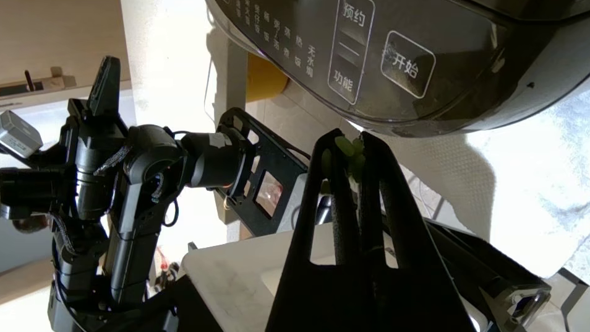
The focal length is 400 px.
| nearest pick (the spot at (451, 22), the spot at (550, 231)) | spot at (451, 22) |
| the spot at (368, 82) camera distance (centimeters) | 15 |
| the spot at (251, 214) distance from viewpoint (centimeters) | 63 |
